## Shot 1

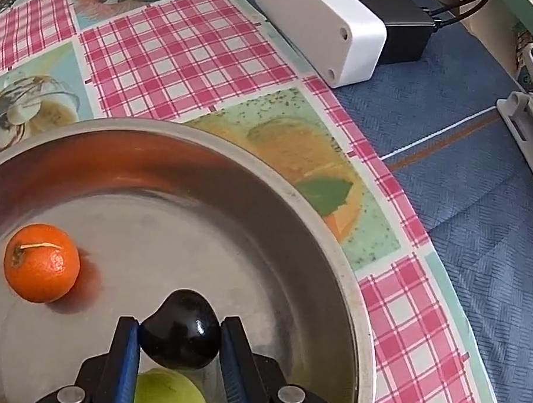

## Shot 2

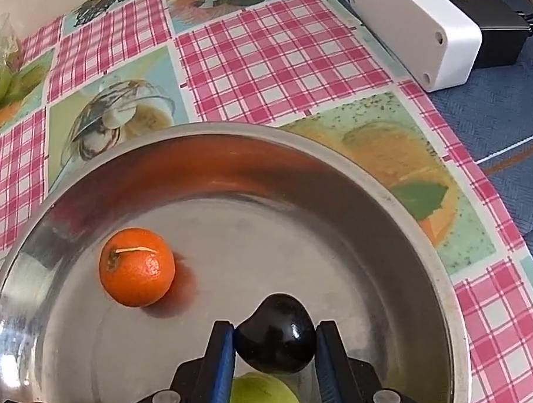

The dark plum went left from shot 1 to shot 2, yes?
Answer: No.
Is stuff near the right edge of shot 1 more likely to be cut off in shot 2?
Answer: Yes.
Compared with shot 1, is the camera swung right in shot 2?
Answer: No.
